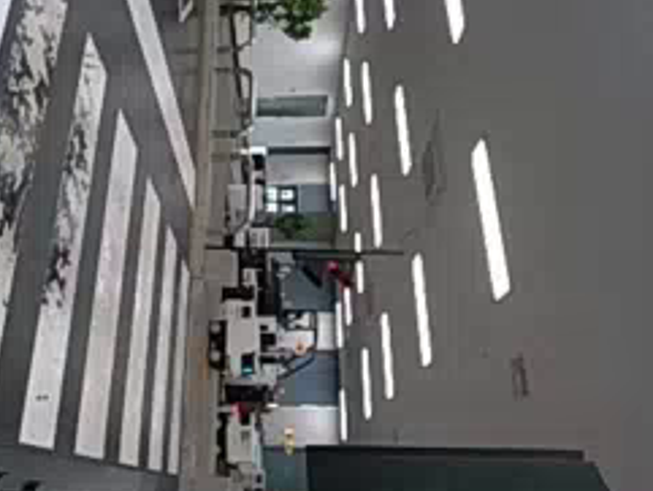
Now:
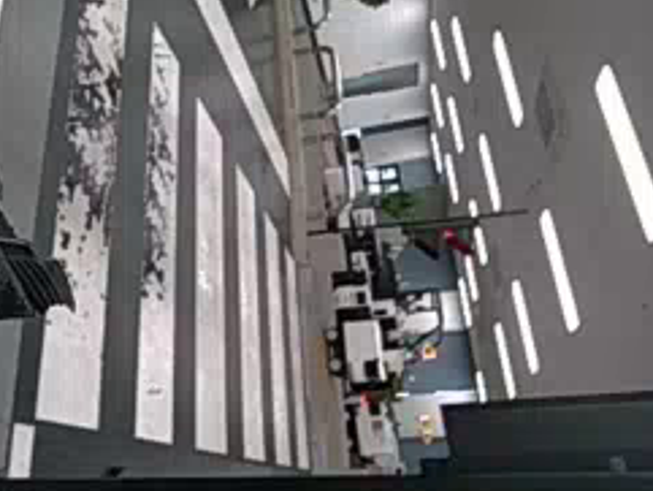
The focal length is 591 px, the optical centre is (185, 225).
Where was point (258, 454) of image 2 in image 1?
[132, 459]
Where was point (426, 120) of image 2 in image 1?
[327, 150]
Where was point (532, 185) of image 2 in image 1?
[410, 230]
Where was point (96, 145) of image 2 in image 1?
[17, 152]
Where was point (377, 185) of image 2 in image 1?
[275, 204]
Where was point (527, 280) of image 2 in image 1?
[394, 314]
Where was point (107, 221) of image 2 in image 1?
[18, 228]
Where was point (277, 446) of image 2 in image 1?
[151, 453]
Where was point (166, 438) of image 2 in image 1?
[48, 443]
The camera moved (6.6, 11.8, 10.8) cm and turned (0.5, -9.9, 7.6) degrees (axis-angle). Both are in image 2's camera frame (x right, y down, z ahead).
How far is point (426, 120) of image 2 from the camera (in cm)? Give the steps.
Same point in image 1: (327, 150)
Lens distortion: small
With the camera's turn undone = (327, 150) rotated by (-0.5, 9.9, -7.6) degrees = (428, 125)
Shift in y = 125 − 120 = 5 px, too small to triangulate
Depth by eye ≈ 1140.6 cm
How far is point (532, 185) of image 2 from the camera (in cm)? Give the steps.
Same point in image 1: (410, 230)
Lens distortion: small
With the camera's turn undone = (410, 230) rotated by (-0.5, 9.9, -7.6) degrees = (535, 196)
Shift in y = 196 − 185 = 11 px
Pixels from centre = 196 − 225 = -29 px
Depth = (focal length × move down − pixels from centre × move ahead) / shift = (591 × 11.8 − (-29) × 10.8) / 11 = (6973.8 − (-313.2)) / 11 = 7287 / 11 = 662.5 cm
